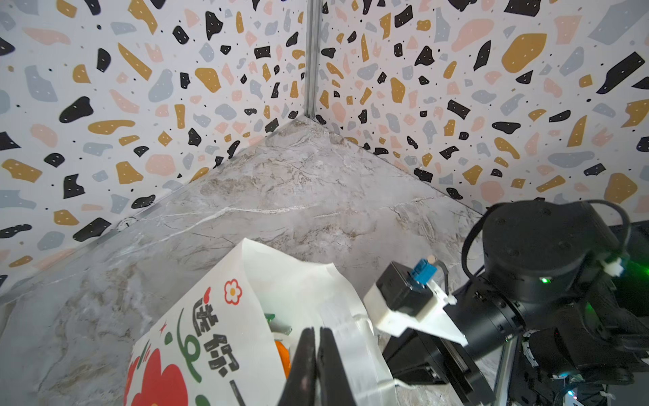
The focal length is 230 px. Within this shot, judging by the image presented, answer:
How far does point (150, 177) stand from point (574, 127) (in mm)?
891

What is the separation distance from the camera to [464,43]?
48.4cm

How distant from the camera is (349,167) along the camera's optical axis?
0.65 m

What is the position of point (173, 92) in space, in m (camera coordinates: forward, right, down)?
(0.453, -0.295, -0.229)

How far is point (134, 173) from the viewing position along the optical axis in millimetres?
472

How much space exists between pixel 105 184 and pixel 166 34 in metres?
0.28

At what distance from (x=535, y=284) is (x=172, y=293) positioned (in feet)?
1.62

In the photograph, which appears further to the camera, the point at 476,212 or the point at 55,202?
the point at 476,212

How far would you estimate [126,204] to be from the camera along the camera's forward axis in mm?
490

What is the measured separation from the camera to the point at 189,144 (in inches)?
21.17

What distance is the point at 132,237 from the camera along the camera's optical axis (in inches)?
18.23

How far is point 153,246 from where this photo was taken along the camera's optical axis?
1.494ft

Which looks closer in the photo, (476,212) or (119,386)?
(119,386)

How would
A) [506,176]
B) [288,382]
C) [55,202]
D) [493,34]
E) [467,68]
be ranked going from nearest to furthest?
[288,382], [55,202], [493,34], [467,68], [506,176]

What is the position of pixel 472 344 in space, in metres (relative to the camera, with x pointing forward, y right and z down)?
(0.207, 0.139, 0.111)

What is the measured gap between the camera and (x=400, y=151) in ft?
2.31

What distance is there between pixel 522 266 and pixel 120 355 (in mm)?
517

